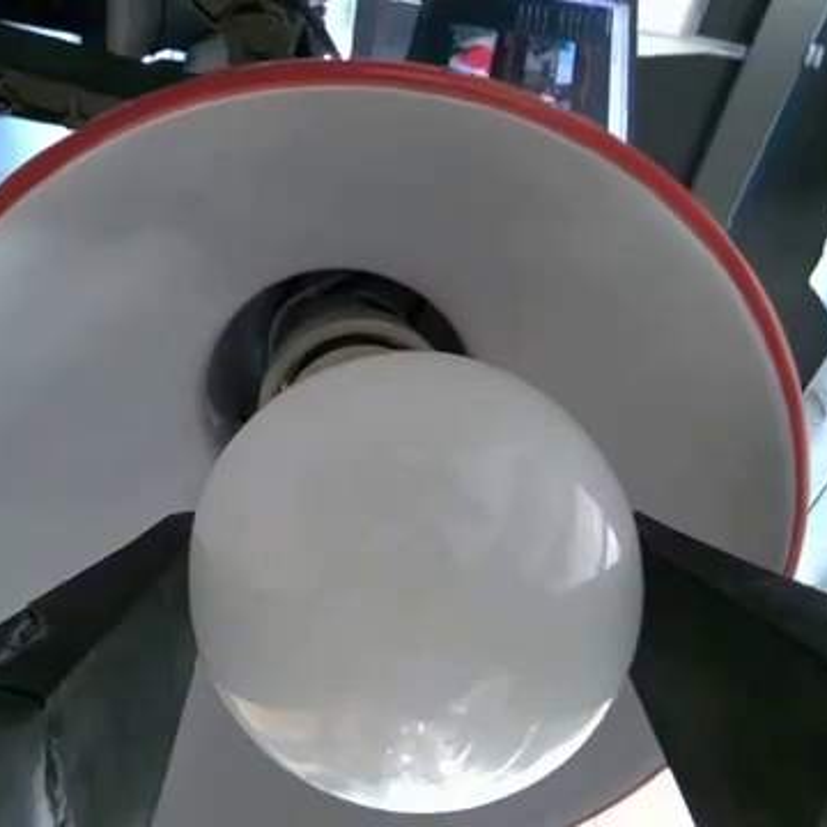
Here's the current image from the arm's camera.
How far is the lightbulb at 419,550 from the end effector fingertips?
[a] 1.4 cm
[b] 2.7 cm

[b] 2.7 cm

